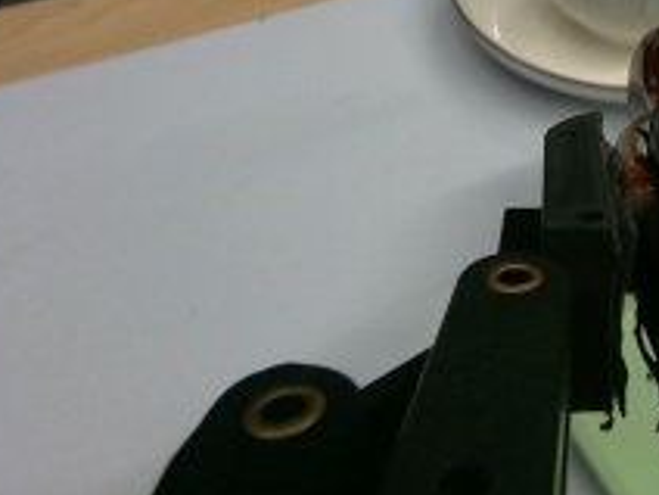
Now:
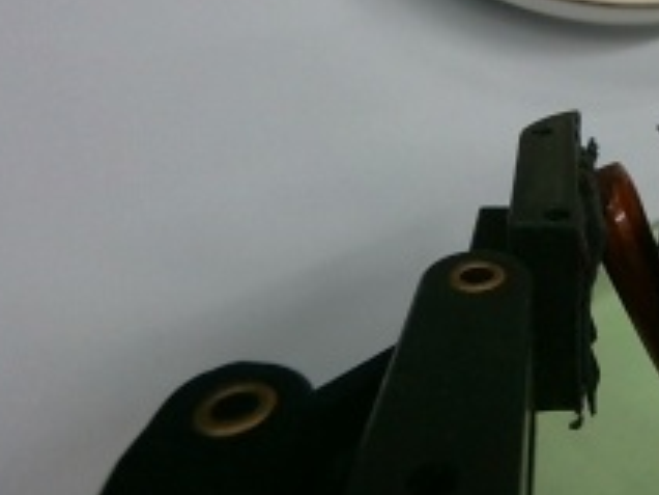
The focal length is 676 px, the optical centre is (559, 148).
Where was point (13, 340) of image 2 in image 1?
[276, 337]
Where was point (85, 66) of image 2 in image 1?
[288, 161]
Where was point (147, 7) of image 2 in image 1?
[321, 118]
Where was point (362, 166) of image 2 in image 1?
[482, 215]
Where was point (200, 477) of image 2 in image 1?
on the gripper
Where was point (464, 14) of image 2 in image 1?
[539, 104]
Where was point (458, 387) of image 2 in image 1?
on the gripper
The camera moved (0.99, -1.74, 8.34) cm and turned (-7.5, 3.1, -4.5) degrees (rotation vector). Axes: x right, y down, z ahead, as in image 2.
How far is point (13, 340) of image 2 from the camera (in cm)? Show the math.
Match in image 1: (276, 337)
Lens distortion: too large to triangulate
Depth by eye ≈ 15.6 cm
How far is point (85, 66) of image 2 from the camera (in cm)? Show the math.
Match in image 1: (288, 161)
Lens distortion: small
Corrected for the turn = (288, 161) rotated by (7.5, -3.1, 4.5) degrees = (245, 48)
Parallax in x = 245 - 85 = 160 px
Pixels from centre = 245 - 559 = -314 px
Depth = (focal length × move right - pixels from centre × move ahead) / parallax = (676 × 0.99 - (-314) × 8.34) / 160 = (669.24 - (-2618.76)) / 160 = 3288 / 160 = 20.6 cm
